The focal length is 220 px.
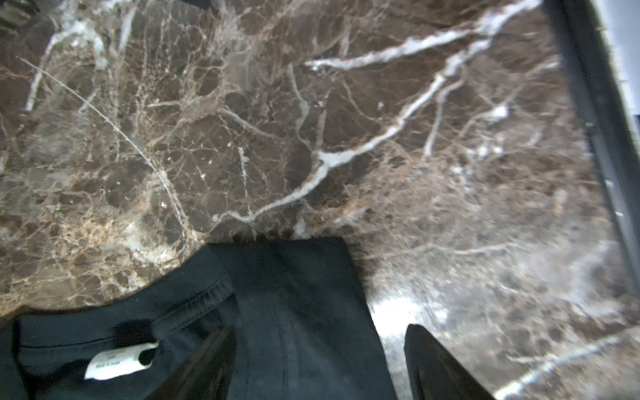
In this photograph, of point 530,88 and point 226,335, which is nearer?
point 226,335

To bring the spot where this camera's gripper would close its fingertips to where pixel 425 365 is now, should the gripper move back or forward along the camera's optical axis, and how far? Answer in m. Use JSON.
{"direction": "back", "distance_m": 0.019}

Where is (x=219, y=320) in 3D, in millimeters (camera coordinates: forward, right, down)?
(127, -55, 61)

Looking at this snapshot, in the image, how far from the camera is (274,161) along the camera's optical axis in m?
0.121

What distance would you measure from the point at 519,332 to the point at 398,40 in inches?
6.33

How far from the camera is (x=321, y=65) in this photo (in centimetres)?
11.5

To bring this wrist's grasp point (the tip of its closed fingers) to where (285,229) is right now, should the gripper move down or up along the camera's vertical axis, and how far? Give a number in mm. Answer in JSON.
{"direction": "up", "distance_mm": 38}

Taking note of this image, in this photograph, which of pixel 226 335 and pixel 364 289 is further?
pixel 364 289

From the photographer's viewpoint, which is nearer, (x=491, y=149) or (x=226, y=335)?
(x=226, y=335)

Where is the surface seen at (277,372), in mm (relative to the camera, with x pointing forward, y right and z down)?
(126, -22, 88)

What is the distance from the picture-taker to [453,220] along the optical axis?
0.394 feet

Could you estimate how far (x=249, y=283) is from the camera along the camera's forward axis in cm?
12.4

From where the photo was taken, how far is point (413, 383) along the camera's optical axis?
8.6 centimetres

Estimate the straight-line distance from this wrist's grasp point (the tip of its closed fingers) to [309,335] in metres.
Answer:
0.034

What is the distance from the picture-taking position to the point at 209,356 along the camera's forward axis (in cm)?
7.4

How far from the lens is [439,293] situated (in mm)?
125

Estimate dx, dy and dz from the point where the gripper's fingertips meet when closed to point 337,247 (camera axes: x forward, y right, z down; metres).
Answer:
(0.028, 0.011, -0.029)

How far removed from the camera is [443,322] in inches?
4.97

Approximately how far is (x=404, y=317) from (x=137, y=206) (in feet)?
0.531

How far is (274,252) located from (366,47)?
4.35 inches

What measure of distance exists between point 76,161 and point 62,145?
0.011m

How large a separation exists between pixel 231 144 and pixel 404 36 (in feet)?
0.335

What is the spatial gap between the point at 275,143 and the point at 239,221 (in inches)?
1.78

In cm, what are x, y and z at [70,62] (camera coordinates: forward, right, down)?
(12.0, -13.1, -7.1)

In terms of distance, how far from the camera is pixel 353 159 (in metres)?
0.119
